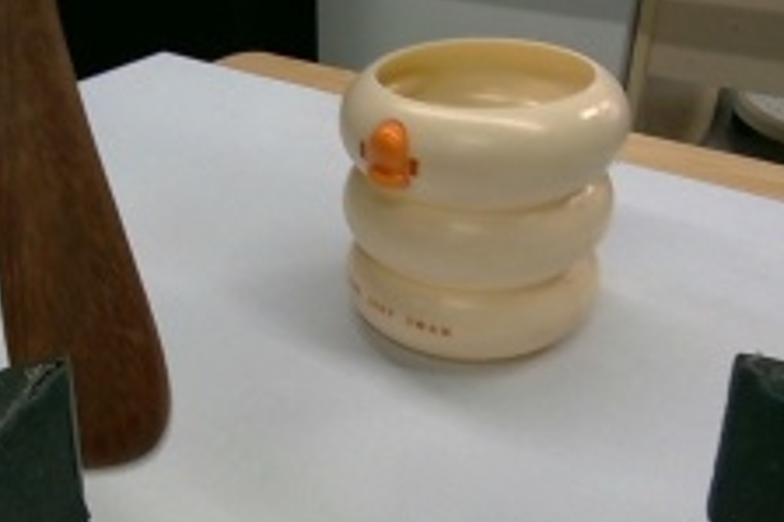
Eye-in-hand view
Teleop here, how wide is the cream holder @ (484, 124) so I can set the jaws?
It's about 9.7 cm across.
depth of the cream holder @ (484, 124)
Its depth is about 24.1 cm.
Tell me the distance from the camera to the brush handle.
Somewhere near 14.7 cm.
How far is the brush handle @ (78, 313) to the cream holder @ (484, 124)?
About 15.0 cm, straight-line.
